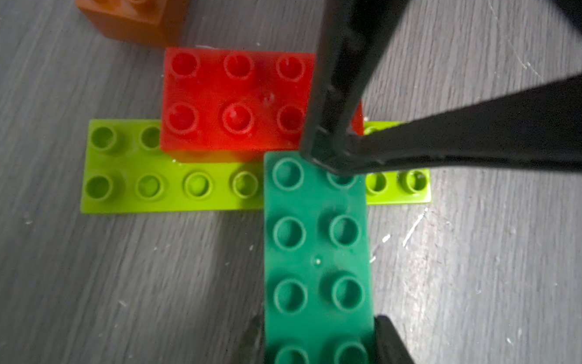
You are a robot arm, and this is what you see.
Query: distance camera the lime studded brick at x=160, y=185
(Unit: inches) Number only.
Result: 4.3
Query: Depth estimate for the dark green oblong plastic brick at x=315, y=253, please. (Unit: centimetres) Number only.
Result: 8.8
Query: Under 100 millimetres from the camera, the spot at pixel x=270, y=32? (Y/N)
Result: N.
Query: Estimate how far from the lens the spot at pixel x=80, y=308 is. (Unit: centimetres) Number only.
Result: 11.8
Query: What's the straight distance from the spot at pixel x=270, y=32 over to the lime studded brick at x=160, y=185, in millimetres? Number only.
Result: 82
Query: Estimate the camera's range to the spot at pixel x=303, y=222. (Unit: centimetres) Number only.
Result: 8.9
